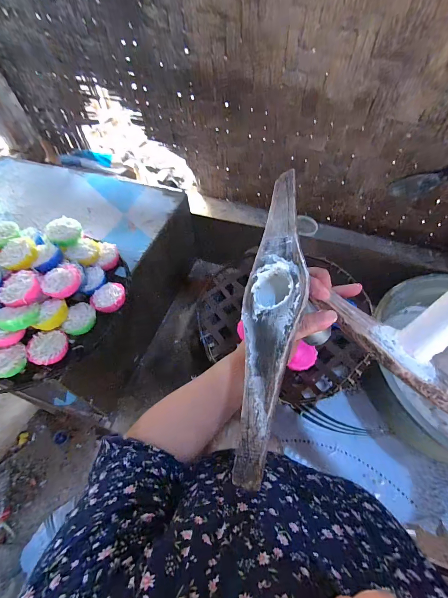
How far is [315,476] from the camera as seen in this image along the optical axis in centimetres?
32.3

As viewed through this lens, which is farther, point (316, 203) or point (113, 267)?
point (316, 203)

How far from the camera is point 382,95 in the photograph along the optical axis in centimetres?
56.8

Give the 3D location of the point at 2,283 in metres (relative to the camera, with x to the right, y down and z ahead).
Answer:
(-0.357, -0.024, 0.458)

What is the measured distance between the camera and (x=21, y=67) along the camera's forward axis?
867 mm

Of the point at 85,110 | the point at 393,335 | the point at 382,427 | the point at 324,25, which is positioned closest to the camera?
the point at 393,335

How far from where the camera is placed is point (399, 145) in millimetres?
629

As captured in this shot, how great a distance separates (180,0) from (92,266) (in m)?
0.57

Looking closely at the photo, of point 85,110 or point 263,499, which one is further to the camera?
point 85,110

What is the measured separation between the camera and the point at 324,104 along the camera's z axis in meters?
0.62

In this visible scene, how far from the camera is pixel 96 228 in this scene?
0.65 metres

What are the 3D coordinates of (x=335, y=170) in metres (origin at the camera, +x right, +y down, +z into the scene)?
(0.289, -0.328, 0.731)

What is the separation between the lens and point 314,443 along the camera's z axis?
0.58 meters

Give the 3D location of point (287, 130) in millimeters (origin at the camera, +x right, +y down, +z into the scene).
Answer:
(155, -405, 691)

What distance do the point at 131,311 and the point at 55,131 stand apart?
0.77 metres

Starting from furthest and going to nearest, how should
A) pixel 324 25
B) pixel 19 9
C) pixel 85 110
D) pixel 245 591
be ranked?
1. pixel 85 110
2. pixel 19 9
3. pixel 324 25
4. pixel 245 591

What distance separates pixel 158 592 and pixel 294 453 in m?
0.48

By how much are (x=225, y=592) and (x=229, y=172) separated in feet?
2.94

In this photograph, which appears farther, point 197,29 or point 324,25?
point 197,29

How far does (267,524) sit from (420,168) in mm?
767

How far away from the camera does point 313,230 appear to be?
85.3 cm

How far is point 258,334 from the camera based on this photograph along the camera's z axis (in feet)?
0.77

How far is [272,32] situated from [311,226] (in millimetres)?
454
